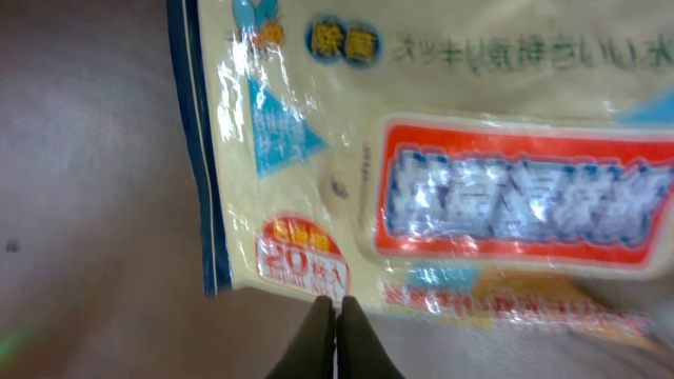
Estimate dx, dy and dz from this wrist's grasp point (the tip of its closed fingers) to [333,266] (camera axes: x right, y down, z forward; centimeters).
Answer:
(0.0, -0.2, 4.7)

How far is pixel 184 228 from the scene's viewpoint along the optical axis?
6.78 inches

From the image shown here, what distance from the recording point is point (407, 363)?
0.596 feet

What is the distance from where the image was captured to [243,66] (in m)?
0.12

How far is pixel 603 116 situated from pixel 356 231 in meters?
0.09

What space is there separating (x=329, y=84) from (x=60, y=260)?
0.20 m

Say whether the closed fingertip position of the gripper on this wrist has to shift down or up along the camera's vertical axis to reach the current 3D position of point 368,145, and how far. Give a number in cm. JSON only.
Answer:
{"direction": "up", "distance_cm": 4.9}

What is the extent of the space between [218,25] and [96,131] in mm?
91

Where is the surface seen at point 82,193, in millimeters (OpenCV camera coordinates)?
(-130, 3, 176)

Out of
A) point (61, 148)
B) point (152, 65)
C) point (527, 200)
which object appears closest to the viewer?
point (527, 200)

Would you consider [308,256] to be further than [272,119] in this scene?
Yes

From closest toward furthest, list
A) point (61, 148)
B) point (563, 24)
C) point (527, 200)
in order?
point (563, 24) < point (527, 200) < point (61, 148)

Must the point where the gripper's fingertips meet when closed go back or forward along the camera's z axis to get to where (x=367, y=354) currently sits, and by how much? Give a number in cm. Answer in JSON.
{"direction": "back", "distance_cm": 3.3}

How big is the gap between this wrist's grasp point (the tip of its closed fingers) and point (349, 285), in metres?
0.05

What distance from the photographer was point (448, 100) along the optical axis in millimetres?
104

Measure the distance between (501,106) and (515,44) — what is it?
0.057 ft

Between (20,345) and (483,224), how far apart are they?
32.1 centimetres

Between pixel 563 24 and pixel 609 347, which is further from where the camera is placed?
pixel 609 347

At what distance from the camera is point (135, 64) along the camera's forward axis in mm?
141

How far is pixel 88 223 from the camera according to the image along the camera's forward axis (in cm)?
18.4

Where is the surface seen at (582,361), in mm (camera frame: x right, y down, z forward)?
(118, 82, 160)

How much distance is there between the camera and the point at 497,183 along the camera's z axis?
0.11 metres

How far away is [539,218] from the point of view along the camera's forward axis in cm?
11.6

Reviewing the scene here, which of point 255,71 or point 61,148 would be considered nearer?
point 255,71

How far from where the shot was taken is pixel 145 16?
0.13 meters

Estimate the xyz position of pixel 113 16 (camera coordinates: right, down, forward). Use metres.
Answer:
(-0.088, -0.068, 0.135)

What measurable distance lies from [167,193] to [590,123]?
0.17 metres
